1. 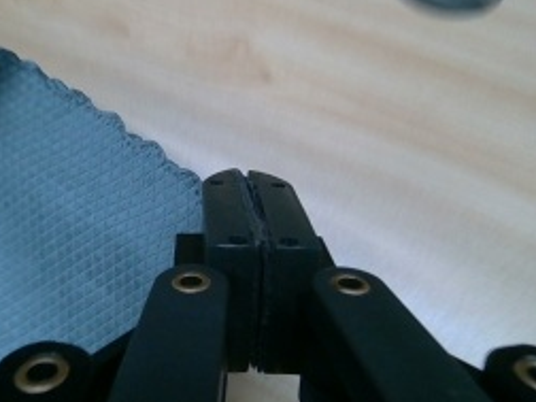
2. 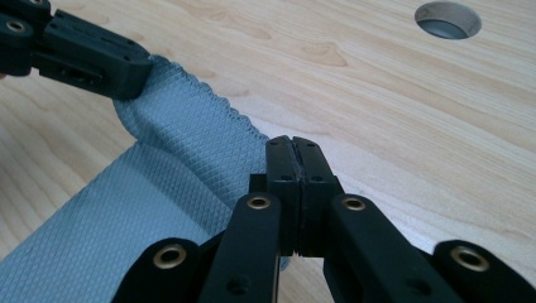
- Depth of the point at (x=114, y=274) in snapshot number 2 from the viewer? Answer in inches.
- The camera depth at the point at (x=114, y=274) in snapshot number 2 is 5.2 inches.
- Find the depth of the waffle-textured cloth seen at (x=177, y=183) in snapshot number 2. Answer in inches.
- The image puts the waffle-textured cloth seen at (x=177, y=183) in snapshot number 2 at a depth of 5.6 inches.
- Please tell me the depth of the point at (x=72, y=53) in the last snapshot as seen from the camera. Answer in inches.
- From the lens, the point at (x=72, y=53) in the last snapshot is about 4.3 inches away.
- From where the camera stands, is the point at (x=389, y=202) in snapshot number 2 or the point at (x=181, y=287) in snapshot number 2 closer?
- For the point at (x=389, y=202) in snapshot number 2 versus the point at (x=181, y=287) in snapshot number 2, closer to the camera is the point at (x=181, y=287) in snapshot number 2.
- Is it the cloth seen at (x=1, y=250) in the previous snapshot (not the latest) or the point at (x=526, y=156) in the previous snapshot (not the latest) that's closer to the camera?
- Comparing the cloth seen at (x=1, y=250) in the previous snapshot (not the latest) and the point at (x=526, y=156) in the previous snapshot (not the latest), the smaller distance from the camera belongs to the cloth seen at (x=1, y=250) in the previous snapshot (not the latest).
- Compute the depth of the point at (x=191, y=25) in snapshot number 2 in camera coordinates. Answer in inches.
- The estimated depth of the point at (x=191, y=25) in snapshot number 2 from the camera is 9.6 inches.
